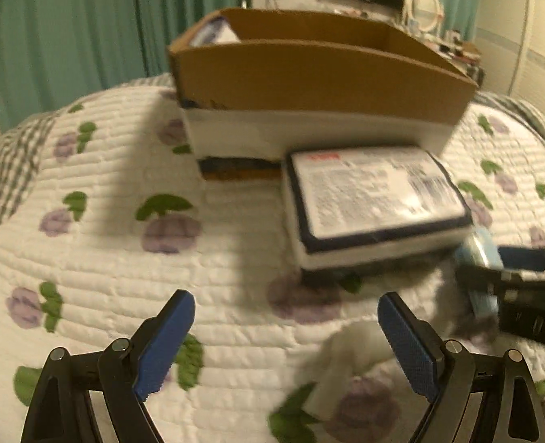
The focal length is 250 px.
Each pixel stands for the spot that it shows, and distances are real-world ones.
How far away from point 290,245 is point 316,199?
0.055 metres

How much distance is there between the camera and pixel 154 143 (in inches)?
8.86

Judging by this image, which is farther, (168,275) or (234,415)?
(168,275)

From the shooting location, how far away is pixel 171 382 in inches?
4.80

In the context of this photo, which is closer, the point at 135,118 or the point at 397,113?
the point at 397,113

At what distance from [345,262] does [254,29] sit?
27.0cm

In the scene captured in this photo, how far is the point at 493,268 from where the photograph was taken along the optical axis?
104mm

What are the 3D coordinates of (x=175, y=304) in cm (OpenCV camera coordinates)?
(-4.2, 3.5, 9.6)

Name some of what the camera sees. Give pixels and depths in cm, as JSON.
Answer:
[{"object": "cardboard box", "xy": [319, 76], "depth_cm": 12.1}, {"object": "blue pack", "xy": [482, 249], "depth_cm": 12.9}]

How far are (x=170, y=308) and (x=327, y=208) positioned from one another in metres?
0.088

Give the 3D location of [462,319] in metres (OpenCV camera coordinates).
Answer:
(0.130, 0.067, 0.125)

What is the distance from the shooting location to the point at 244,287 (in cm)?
15.9

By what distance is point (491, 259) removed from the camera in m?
0.123

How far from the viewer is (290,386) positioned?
11.9cm

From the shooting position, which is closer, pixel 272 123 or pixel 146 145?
pixel 272 123

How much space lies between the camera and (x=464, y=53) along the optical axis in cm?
128.1

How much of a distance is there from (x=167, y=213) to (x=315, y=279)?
0.428ft

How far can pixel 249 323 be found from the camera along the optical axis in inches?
5.66
